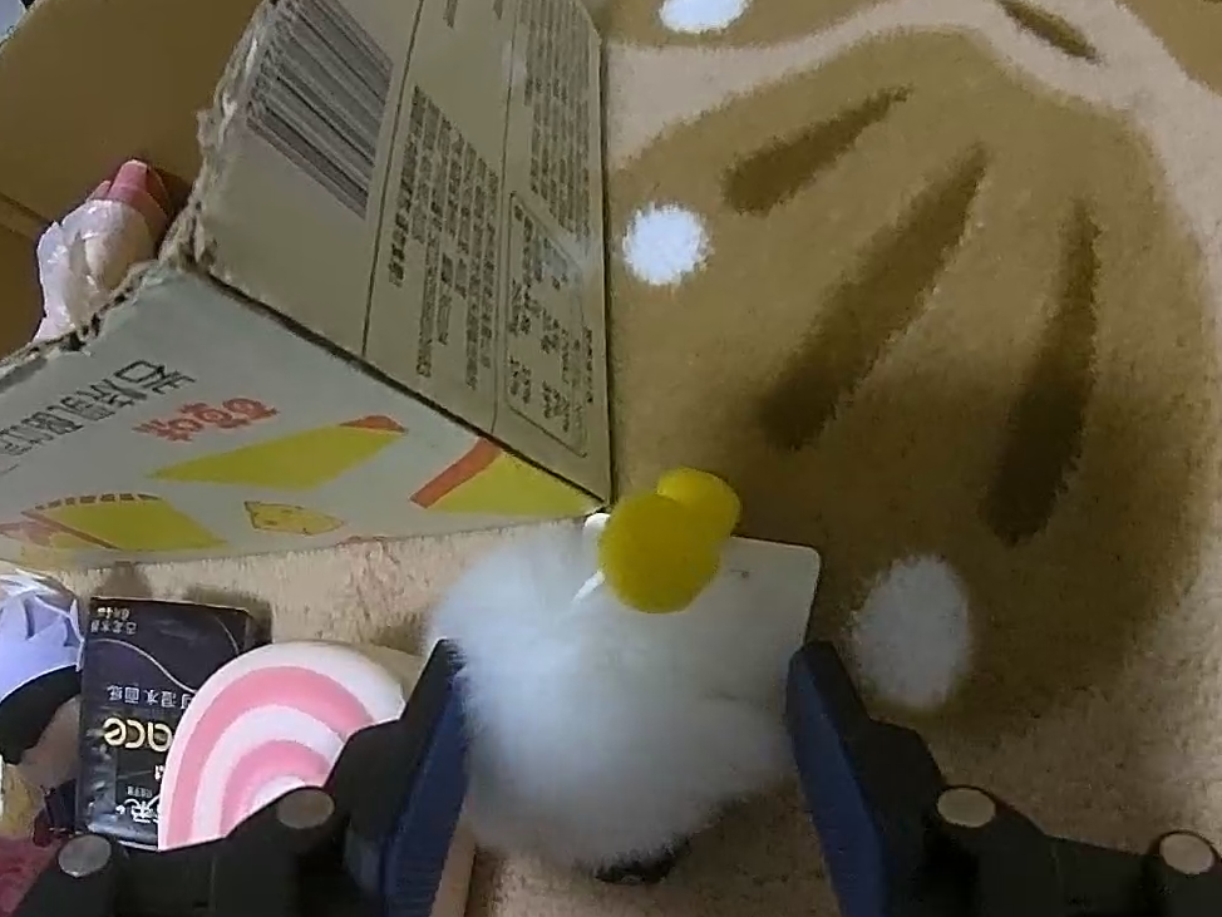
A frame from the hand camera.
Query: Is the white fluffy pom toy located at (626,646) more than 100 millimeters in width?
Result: No
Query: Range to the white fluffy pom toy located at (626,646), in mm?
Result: 101 millimeters
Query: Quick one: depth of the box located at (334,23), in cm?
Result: 8.4 centimeters
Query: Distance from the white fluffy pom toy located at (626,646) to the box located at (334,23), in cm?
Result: 9.2 centimeters
